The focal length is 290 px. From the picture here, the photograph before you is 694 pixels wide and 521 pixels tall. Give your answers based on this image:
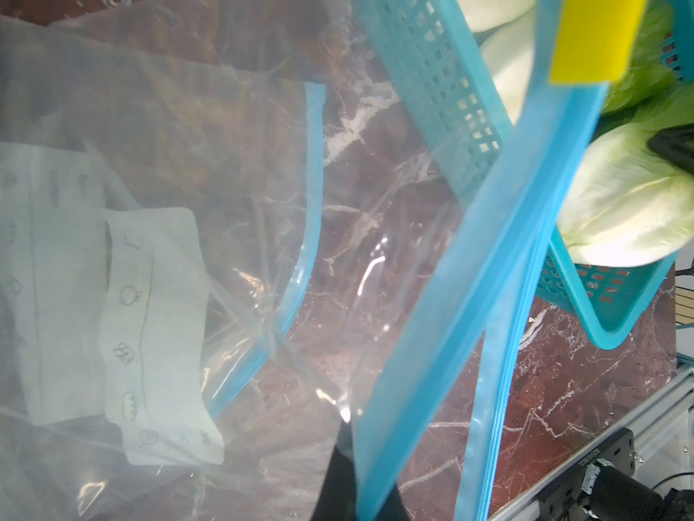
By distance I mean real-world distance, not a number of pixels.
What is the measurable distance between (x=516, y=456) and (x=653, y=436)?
1.073 ft

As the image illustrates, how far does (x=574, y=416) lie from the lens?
14.94 inches

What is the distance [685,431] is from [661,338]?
0.645ft

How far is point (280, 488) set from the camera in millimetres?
235

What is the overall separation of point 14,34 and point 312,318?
0.764 ft

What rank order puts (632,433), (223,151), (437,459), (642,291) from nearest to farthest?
(223,151)
(642,291)
(437,459)
(632,433)

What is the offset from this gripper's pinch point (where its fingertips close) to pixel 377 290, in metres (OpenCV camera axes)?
(0.024, -0.025, 0.163)

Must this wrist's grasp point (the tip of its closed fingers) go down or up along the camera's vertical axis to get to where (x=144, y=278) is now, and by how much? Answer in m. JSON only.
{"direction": "up", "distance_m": 0.040}

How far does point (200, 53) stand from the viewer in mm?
198

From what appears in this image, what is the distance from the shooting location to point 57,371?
0.16 meters

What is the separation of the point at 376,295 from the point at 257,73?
0.19m

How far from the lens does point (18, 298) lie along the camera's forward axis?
157 millimetres

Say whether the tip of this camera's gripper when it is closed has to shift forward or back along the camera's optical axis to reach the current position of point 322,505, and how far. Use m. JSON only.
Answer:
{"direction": "back", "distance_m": 0.034}

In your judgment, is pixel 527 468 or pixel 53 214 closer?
pixel 53 214

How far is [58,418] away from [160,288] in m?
0.08

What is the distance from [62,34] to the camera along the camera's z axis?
0.566 feet

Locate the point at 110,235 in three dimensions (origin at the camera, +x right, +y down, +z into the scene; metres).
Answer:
(-0.140, -0.014, 0.178)

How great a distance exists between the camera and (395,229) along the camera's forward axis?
262 millimetres

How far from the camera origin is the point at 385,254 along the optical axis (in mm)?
260

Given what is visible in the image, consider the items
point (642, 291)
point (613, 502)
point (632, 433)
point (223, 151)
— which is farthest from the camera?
point (632, 433)

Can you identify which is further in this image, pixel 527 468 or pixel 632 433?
pixel 632 433

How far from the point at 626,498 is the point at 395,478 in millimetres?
479

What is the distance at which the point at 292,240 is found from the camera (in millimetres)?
228

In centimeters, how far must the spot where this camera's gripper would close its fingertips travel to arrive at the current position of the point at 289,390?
15.4

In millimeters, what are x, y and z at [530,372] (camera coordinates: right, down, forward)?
(222, 126, 342)

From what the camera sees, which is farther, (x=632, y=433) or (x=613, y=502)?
(x=632, y=433)

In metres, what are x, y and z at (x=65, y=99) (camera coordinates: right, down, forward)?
(-0.163, -0.087, 0.174)
